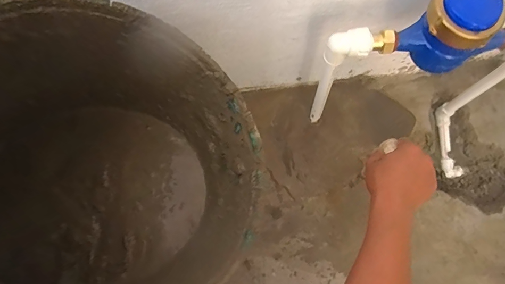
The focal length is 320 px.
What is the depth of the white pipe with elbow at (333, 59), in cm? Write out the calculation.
Endpoints: (373, 36), (309, 119)
True span ≈ 16.6 cm
Span in pixels = √((373 − 309)² + (119 − 36)²) = 105 px
Depth = focal length × true span ÷ span in pixels = 320 × 16.6 ÷ 105 = 50.6 cm
